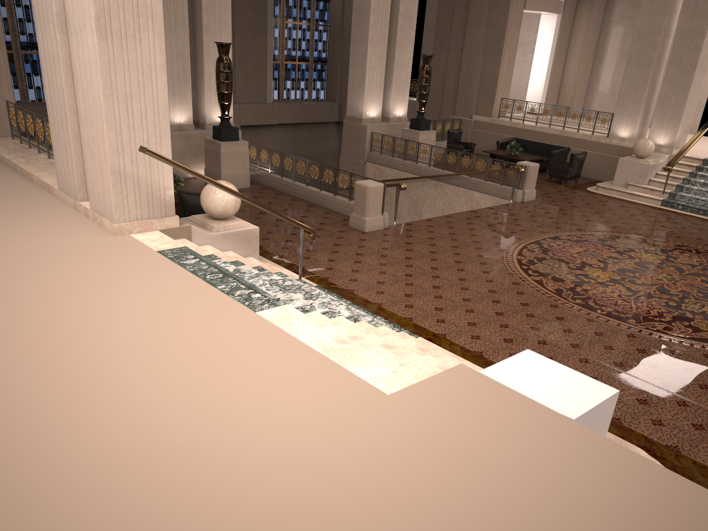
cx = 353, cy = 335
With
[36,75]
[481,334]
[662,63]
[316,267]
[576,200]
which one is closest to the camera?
[481,334]

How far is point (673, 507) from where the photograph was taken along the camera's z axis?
10.5ft

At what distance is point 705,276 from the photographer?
982 centimetres

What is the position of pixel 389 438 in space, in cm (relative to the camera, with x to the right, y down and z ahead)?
(21, 60, 357)

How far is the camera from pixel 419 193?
51.4 feet

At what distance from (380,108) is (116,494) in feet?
51.5

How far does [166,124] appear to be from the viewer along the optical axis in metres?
6.48

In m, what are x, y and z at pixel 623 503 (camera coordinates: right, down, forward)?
(1.41, 0.88, 3.19)

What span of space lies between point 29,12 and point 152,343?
671 inches

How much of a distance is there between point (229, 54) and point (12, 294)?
1022 cm

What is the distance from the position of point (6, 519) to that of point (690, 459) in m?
5.13

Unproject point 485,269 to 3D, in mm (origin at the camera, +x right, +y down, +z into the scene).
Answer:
(2010, -1004, 9343)

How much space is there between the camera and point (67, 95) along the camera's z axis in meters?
6.68

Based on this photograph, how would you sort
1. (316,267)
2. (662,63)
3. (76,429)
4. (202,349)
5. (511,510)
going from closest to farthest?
(511,510)
(76,429)
(202,349)
(316,267)
(662,63)

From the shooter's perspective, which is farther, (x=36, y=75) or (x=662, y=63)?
(x=36, y=75)

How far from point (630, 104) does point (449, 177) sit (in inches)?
212

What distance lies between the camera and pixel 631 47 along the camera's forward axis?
50.6 feet

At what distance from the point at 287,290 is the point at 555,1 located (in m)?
18.9

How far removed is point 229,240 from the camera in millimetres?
7518

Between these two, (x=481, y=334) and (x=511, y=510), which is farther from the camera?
(x=481, y=334)

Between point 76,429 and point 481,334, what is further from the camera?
point 481,334

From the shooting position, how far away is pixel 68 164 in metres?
7.15

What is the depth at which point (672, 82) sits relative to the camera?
14946 mm
